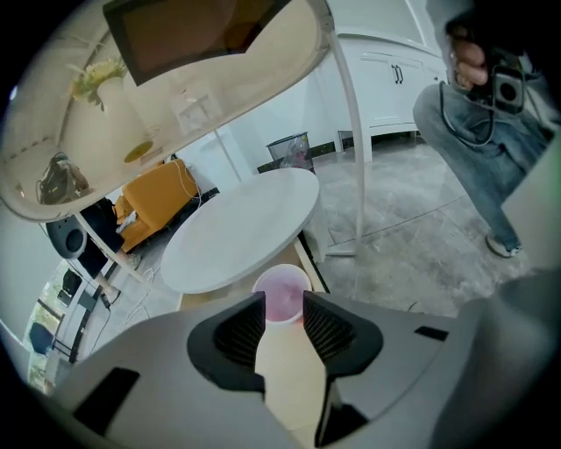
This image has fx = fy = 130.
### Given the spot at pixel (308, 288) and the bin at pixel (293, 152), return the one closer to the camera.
It looks like the spot at pixel (308, 288) is nearer.

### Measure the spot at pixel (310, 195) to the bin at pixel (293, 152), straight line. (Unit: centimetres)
I'd say 50 centimetres.

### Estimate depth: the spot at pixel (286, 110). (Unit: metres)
0.85 metres.

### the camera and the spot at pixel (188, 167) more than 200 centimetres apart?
no

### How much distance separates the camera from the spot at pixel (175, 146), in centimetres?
38 centimetres or so.

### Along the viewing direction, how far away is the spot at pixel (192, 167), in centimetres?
The spot at pixel (192, 167) sits about 108 centimetres away.

